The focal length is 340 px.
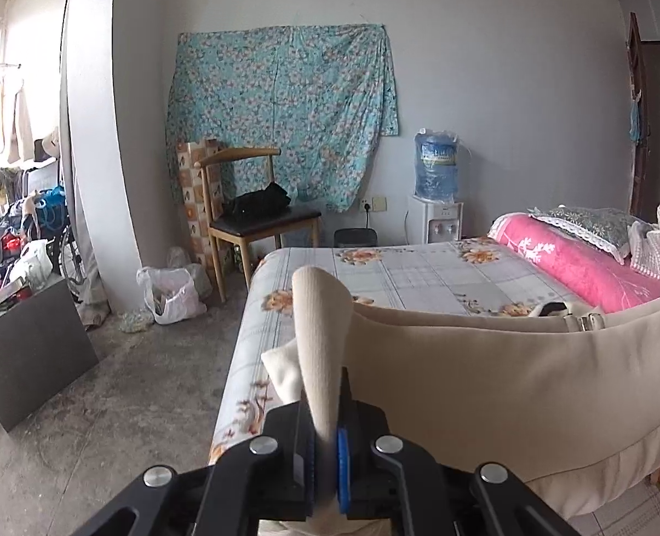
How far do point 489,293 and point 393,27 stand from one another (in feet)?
6.120

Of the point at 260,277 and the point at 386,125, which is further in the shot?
the point at 386,125

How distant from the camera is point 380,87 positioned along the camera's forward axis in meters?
1.773

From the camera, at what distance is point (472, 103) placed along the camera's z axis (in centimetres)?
183.7

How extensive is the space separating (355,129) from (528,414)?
193.4 centimetres

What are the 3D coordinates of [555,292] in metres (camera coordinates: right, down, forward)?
(0.417, 0.035, 0.520)

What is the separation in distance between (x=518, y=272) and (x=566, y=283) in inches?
4.58

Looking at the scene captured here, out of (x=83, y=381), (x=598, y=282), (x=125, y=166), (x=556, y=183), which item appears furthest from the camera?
(x=556, y=183)

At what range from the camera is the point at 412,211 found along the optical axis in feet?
6.576

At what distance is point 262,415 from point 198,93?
1939 millimetres

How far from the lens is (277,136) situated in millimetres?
1831

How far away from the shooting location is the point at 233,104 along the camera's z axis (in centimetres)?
173.4

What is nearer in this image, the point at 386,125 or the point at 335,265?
the point at 335,265

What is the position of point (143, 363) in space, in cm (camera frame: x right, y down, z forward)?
(-73.9, 36.6, 114.5)

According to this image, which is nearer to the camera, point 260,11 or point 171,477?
point 171,477

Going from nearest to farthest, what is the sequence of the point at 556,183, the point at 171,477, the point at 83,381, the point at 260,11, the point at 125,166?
the point at 171,477
the point at 83,381
the point at 125,166
the point at 260,11
the point at 556,183

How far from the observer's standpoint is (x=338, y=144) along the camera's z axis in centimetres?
188.0

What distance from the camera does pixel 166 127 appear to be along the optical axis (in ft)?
5.672

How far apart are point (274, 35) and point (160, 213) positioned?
121.5cm

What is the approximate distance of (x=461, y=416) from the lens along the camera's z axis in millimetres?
139

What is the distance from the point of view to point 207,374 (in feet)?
3.604

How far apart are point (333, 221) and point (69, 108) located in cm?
162.5

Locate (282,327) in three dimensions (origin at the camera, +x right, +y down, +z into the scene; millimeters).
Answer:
(-68, 86, 480)
